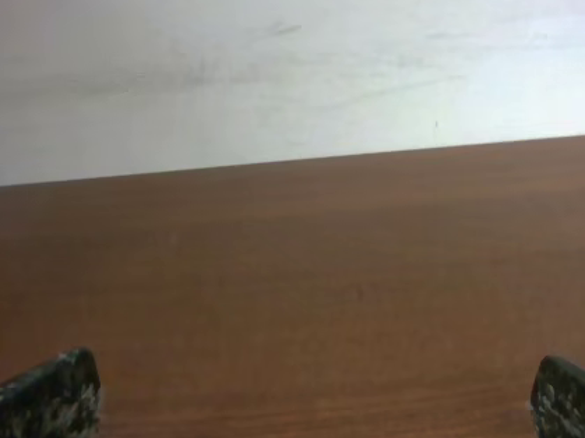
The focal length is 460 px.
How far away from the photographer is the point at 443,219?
17.62 inches

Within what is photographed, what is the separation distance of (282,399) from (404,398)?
7.7cm

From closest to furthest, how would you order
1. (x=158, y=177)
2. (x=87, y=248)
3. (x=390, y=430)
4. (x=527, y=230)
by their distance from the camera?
(x=390, y=430), (x=527, y=230), (x=87, y=248), (x=158, y=177)

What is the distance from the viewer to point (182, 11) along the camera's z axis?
54.4 cm

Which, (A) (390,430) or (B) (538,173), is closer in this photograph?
(A) (390,430)

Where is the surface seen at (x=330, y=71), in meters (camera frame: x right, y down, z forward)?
(0.048, -0.185, 0.566)

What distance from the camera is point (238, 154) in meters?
0.63

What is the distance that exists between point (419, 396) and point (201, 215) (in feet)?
1.07

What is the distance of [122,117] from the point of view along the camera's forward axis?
61.7 cm

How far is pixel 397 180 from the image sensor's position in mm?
534

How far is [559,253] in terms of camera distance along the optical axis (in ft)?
1.24

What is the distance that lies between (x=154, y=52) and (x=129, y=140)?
128 millimetres

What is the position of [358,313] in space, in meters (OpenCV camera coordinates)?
(0.051, 0.073, 0.349)

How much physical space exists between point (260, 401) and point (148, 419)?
71 millimetres

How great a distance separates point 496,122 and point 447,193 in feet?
0.54

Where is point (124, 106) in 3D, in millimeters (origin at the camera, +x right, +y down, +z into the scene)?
(-218, -148, 609)

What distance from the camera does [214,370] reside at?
1.055 feet

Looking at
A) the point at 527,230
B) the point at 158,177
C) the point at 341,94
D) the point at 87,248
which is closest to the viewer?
the point at 527,230

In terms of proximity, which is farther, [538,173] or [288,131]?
[288,131]

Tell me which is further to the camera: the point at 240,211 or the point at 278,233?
the point at 240,211

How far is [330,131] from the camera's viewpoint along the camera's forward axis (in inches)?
23.84

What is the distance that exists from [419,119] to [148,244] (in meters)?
0.37

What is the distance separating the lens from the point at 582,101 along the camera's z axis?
55.8cm
